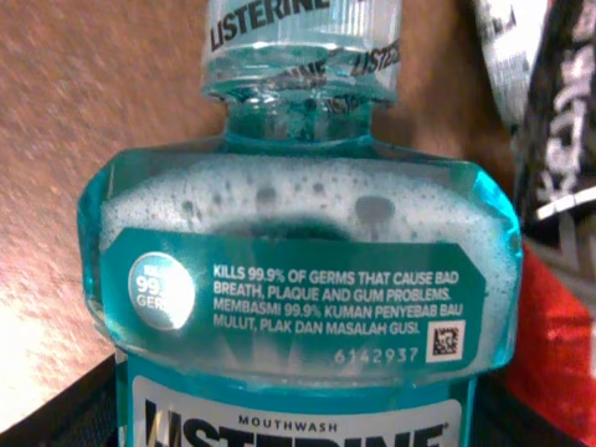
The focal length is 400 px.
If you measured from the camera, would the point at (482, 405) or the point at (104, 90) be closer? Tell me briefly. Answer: The closer one is the point at (482, 405).
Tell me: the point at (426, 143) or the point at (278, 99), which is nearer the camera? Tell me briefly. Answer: The nearer one is the point at (278, 99).
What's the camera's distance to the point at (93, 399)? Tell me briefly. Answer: 66 mm or so.
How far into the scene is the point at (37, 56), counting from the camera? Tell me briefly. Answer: Depth: 89 mm.
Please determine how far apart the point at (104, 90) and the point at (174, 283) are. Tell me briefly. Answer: Roughly 59 mm in a straight line.
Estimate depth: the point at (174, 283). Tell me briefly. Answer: It's 56 mm away.
